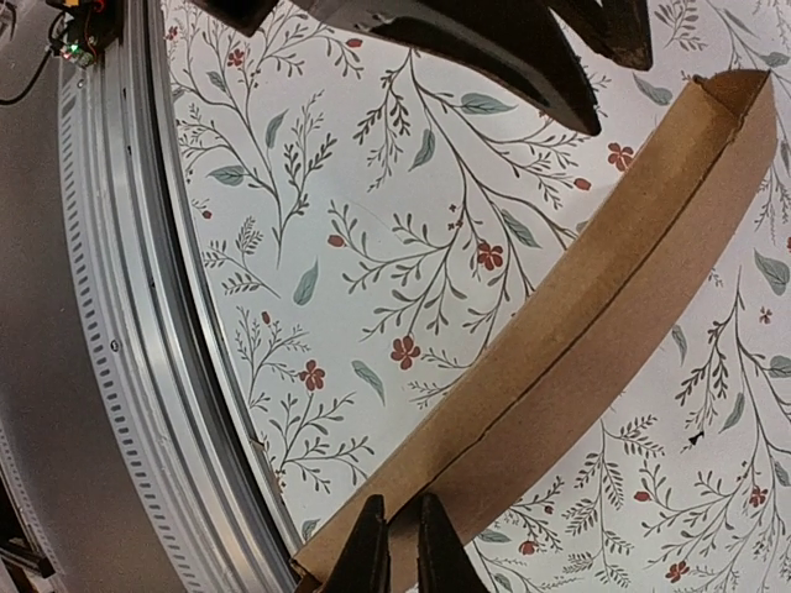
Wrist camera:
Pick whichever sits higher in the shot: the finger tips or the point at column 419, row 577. The finger tips are higher in the shot.
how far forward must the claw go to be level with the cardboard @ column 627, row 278 0.020 meters more.
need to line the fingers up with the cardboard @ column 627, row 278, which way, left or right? Right.
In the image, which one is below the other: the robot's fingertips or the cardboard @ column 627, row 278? The robot's fingertips appear below the cardboard @ column 627, row 278 in the image.
